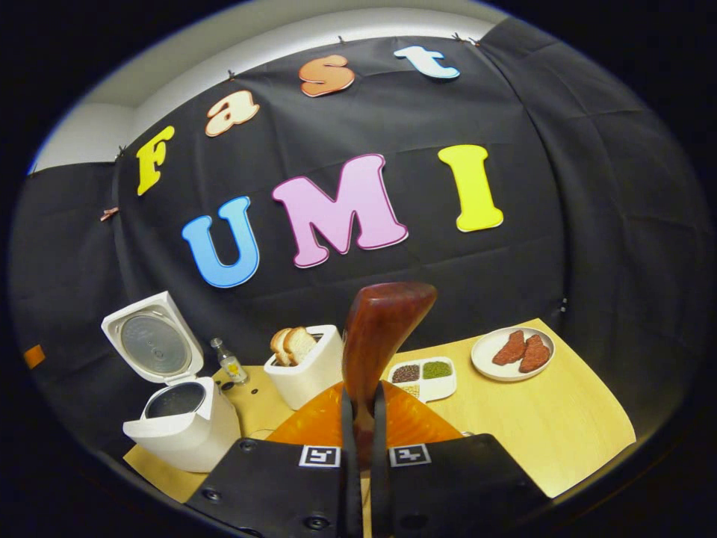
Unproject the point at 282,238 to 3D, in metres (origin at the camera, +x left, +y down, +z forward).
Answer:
(0.247, -0.113, 0.750)

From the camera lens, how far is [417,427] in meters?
0.078

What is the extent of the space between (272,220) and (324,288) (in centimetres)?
30.7

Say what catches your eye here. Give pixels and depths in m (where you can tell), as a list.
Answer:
- wooden spoon (381, 321): 0.090 m
- small bottle (229, 362): 0.633 m
- rice cooker (181, 426)

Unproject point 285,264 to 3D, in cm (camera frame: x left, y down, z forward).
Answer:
(24.1, -1.9, 76.8)

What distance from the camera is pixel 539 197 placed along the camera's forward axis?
1.955ft

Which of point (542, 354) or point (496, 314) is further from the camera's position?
point (496, 314)

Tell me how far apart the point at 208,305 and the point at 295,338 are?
51.5 centimetres

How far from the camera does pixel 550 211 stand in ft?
1.963

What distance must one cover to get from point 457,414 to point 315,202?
72.9 centimetres

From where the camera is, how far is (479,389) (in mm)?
397

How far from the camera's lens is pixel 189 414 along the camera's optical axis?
0.263 metres

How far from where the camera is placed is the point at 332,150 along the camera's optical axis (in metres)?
0.665

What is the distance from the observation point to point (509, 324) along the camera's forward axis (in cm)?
70.2

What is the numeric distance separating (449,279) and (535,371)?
0.415 metres

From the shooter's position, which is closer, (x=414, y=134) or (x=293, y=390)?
(x=293, y=390)

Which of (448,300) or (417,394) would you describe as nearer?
(417,394)

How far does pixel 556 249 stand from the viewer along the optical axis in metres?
0.622
